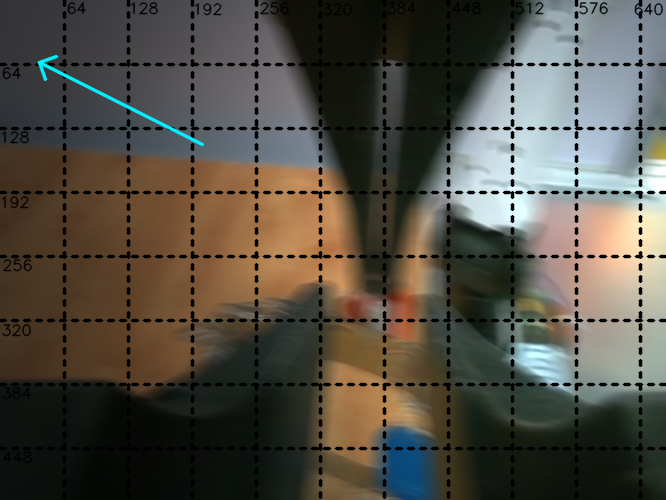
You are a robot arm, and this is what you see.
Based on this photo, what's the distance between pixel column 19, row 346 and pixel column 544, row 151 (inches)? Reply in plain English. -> Just about 20.3 inches.
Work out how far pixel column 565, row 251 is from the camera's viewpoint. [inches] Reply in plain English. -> I'd say 24.2 inches.
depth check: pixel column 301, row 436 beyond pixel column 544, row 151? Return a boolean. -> false
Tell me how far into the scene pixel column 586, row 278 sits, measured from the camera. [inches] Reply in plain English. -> About 22.9 inches.
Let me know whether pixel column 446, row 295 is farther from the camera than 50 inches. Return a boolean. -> false
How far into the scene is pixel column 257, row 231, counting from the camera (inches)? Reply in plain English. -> The depth is 25.3 inches.
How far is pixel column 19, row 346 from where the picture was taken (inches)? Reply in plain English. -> That's 20.7 inches.
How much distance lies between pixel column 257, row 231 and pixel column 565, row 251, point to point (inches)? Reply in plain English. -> About 14.8 inches, straight-line.
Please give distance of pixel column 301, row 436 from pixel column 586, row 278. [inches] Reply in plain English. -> Just about 22.3 inches.
